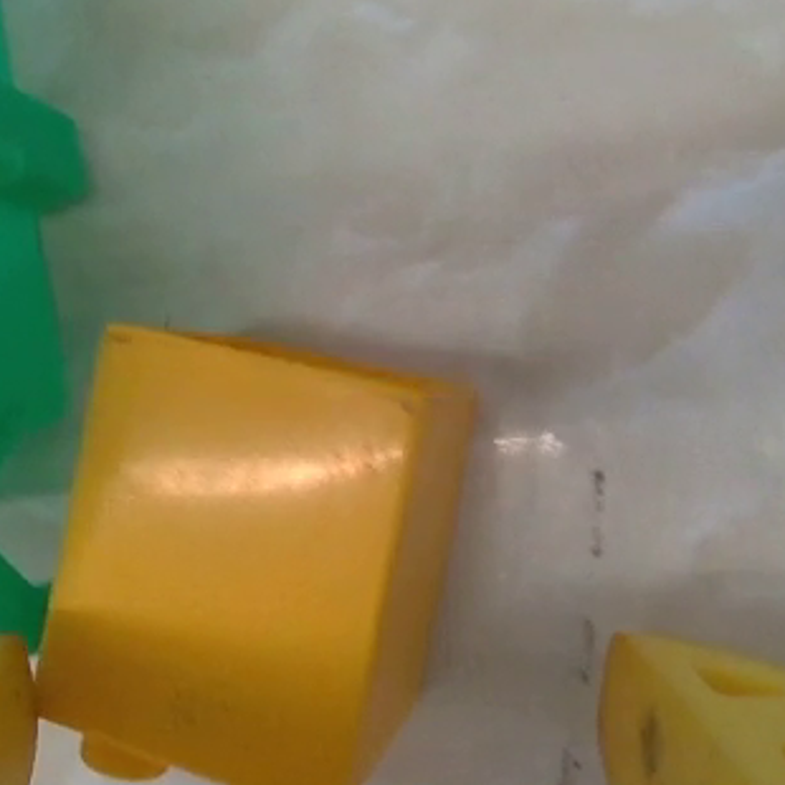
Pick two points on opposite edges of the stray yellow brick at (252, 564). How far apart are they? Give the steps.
Real span ≈ 3.9 cm
Edge pixels: (209, 779), (295, 351)
Span in pixels = √((295 − 209)² + (779 − 351)²) = 437 px
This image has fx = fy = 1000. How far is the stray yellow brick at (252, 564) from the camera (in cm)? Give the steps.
Distance from the camera = focal length × real span / span in pixels = 1000 × 3.9 / 437 = 8.9 cm
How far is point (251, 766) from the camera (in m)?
0.088
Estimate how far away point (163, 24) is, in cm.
13.1
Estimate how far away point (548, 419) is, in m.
0.113
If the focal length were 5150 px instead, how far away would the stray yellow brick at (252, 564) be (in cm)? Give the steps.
Distance from the camera = focal length × real span / span in pixels = 5150 × 3.9 / 437 = 46.0 cm
